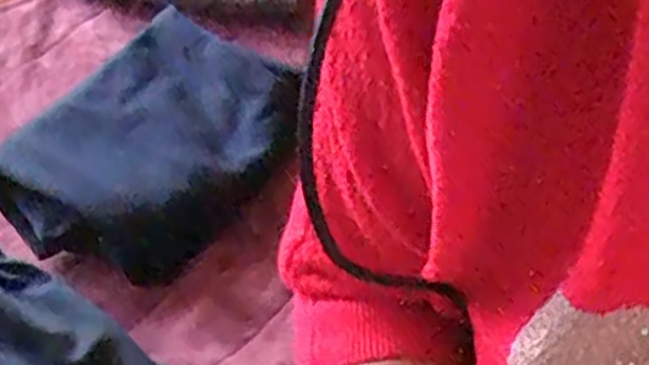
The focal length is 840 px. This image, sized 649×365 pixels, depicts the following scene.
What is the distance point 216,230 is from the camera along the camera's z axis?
812 mm

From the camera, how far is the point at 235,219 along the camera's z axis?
0.81 metres

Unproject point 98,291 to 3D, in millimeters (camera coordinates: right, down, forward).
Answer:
(-208, 100, 772)

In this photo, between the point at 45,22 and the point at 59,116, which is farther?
the point at 45,22

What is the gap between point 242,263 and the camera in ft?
2.60

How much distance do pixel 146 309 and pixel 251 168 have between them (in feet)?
0.55

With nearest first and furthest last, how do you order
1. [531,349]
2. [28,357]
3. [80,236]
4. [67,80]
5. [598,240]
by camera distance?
[598,240]
[531,349]
[28,357]
[80,236]
[67,80]

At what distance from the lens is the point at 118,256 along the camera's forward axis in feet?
2.60

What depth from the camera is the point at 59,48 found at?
104.2 centimetres

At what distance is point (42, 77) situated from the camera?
3.317ft

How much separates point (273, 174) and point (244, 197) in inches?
1.43

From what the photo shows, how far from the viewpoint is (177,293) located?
0.78m

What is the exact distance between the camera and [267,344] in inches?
28.31

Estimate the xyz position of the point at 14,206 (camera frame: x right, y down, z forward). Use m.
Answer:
(-0.299, 0.023, 0.808)

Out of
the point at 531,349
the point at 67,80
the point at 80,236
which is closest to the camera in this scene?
the point at 531,349

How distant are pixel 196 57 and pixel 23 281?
302 millimetres

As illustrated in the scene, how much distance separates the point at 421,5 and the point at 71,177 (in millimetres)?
644

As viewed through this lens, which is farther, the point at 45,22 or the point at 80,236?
the point at 45,22

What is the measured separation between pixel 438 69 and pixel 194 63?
2.221 ft

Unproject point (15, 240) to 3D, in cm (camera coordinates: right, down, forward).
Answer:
(-31.3, 5.9, 85.1)

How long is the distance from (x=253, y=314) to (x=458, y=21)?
1.776ft

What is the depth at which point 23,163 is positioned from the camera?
0.83 metres

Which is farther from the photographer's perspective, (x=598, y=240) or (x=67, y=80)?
(x=67, y=80)
